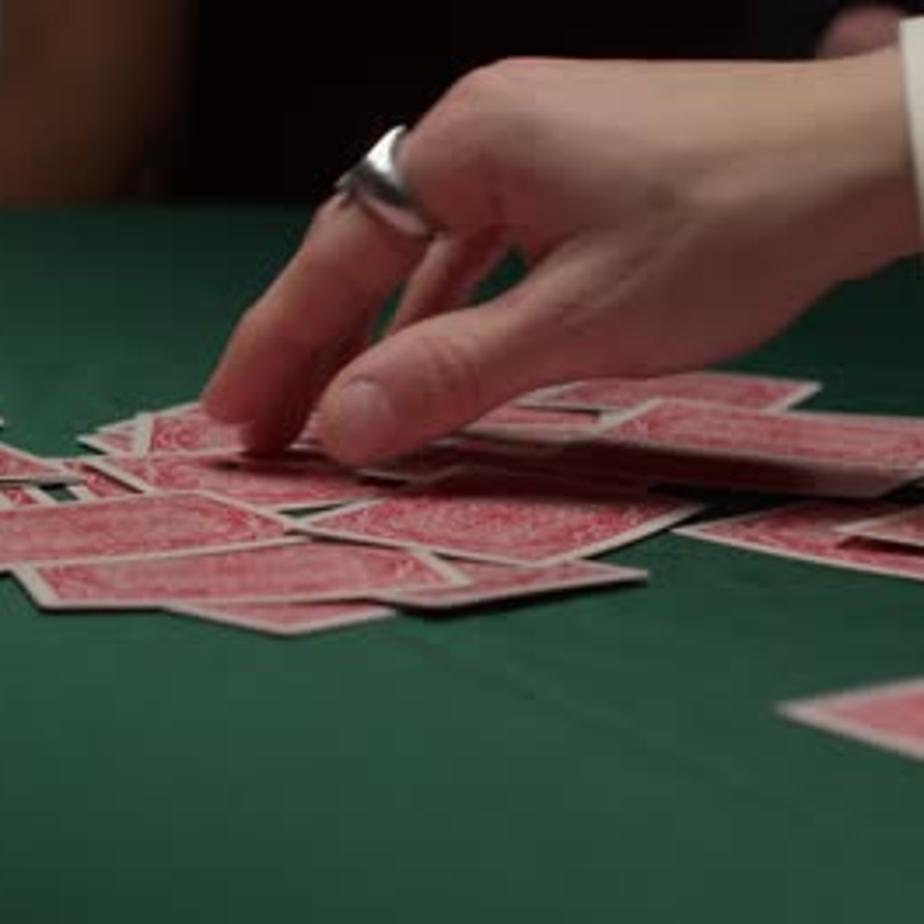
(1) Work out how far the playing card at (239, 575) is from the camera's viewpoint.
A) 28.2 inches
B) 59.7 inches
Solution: A
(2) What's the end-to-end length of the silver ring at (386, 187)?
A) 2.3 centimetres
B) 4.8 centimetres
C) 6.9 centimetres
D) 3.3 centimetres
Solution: A
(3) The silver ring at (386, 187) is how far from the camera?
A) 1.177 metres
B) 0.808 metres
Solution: B
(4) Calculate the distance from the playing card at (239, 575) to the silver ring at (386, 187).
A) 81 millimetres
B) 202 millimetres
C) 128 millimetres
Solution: C
